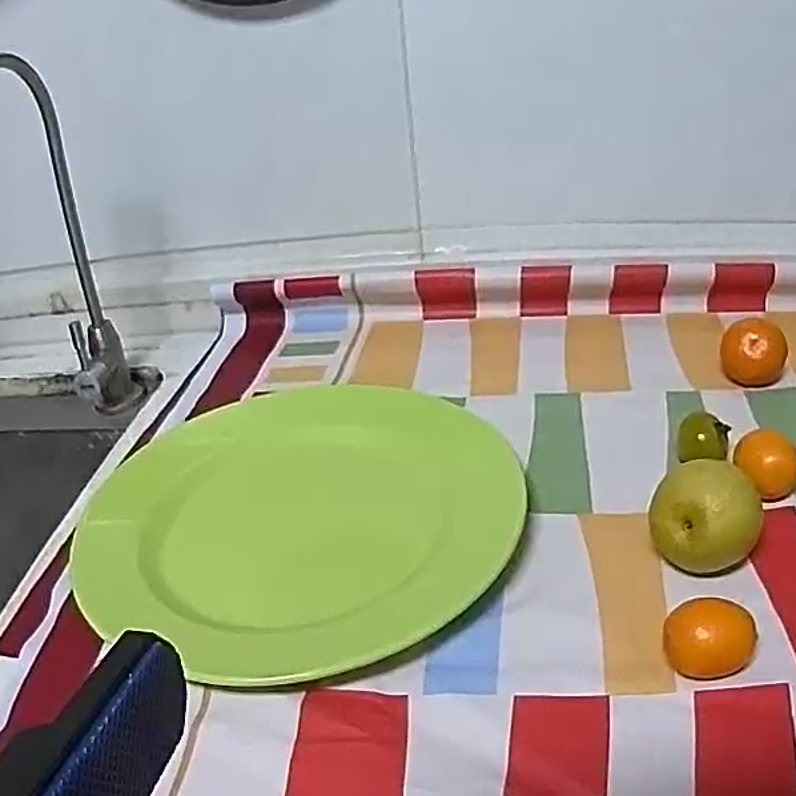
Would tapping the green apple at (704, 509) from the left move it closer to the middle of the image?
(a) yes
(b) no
b
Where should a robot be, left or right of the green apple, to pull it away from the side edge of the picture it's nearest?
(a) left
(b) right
a
